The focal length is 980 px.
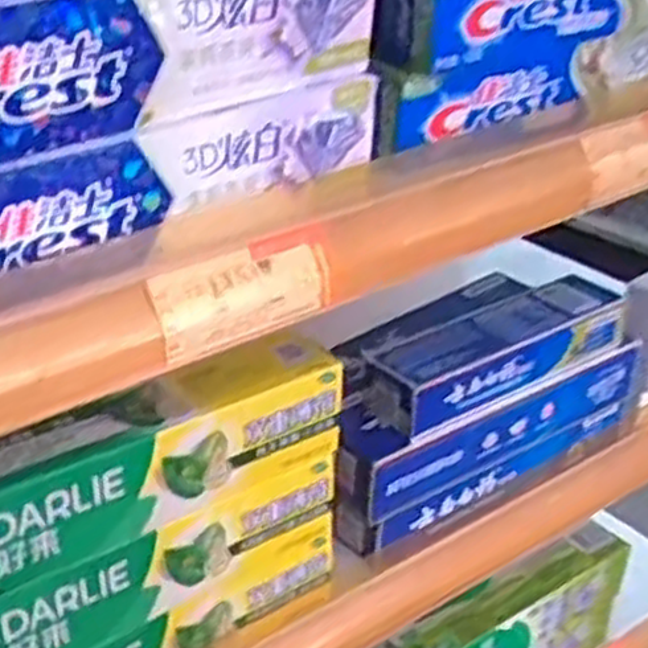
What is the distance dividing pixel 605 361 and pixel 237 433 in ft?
0.971

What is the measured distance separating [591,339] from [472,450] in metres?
0.107

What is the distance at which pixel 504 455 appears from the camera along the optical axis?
2.064ft

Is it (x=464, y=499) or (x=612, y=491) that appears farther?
(x=612, y=491)

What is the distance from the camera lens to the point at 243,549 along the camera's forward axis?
0.508 m

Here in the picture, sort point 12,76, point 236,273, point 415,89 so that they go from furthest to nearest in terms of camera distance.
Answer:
point 415,89
point 236,273
point 12,76

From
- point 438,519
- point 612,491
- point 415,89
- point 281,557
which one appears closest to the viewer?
point 415,89

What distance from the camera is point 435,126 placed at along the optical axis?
0.497 m

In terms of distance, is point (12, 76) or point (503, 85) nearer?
point (12, 76)

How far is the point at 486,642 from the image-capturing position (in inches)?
29.20

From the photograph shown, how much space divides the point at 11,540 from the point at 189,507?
0.095 m

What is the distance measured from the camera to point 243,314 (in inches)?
16.16

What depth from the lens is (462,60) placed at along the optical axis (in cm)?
47.6

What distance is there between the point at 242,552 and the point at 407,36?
269 mm

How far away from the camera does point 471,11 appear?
1.530 feet

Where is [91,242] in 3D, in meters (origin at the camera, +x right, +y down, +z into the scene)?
(-0.091, -0.032, 0.376)

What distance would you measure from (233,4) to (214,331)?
12.8 centimetres

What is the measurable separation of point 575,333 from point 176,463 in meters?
0.289

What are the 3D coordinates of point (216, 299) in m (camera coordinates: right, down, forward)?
(-0.045, -0.010, 0.403)

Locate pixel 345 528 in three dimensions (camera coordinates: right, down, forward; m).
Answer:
(0.013, 0.127, 0.602)

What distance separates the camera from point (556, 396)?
63.0cm

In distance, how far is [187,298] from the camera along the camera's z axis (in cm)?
39.4

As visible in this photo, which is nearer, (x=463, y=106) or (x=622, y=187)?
(x=463, y=106)
